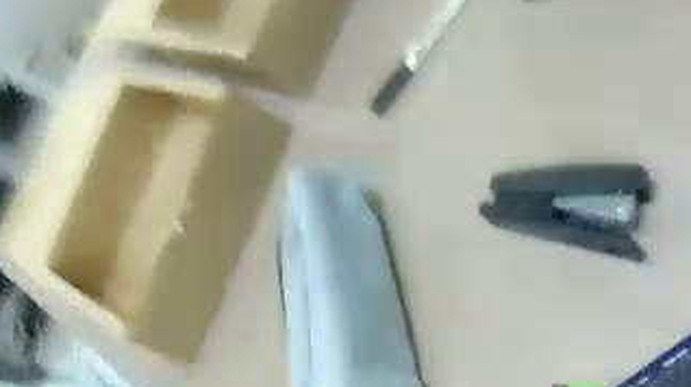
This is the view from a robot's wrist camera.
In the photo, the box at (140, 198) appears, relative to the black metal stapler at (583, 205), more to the left.
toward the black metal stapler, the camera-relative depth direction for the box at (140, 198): closer
